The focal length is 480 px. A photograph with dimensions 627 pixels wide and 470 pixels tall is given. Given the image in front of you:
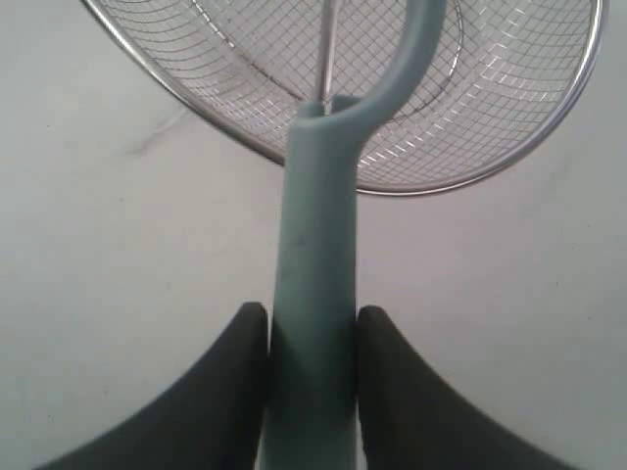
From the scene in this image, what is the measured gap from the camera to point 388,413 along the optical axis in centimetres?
7.3

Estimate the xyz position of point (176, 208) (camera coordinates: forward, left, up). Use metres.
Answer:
(0.269, 0.076, 0.004)

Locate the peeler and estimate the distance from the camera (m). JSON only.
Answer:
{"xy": [315, 216], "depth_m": 0.112}

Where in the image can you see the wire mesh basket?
[460, 180]

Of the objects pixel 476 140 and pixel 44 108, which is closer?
pixel 476 140

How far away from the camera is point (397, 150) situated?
0.260 m

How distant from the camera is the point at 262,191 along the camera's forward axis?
0.892 ft

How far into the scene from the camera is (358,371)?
0.281ft

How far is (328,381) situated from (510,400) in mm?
229

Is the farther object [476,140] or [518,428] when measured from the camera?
[518,428]

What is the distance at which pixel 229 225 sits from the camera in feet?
0.887

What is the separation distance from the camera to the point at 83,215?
267 millimetres

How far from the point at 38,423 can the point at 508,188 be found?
288 millimetres

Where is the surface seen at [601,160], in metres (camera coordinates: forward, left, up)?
(0.278, -0.165, 0.032)

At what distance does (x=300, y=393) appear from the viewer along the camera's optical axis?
0.079m

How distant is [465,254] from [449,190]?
72 mm

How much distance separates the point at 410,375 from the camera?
8.2 centimetres

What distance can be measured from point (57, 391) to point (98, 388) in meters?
0.022
